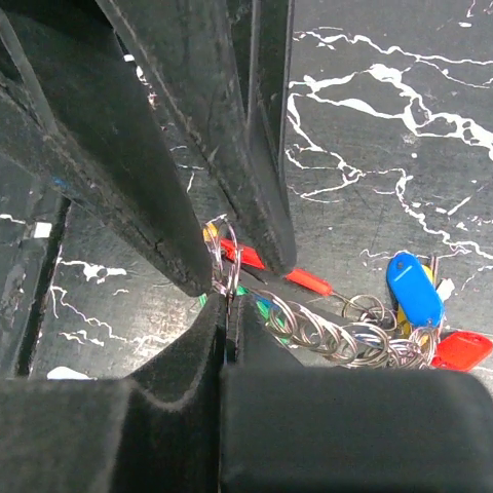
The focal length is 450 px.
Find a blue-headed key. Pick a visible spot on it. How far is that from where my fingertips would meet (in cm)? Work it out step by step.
Where the fingertips would meet: at (230, 303), depth ≈ 14.9 cm
Blue-headed key: at (409, 282), depth ≈ 25.3 cm
Forward = object depth - fingertip depth = 25.3 - 14.9 = 10.4 cm
Right of the fingertips ≈ 9.6 cm
Down from the fingertips ≈ 0.1 cm
Straight-line distance = √(forward² + right² + down²) = √(10.4² + 9.6² + 0.1²) = 14.2 cm
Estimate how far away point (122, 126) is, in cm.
10.5
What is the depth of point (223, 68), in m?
0.07
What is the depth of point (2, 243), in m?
0.28
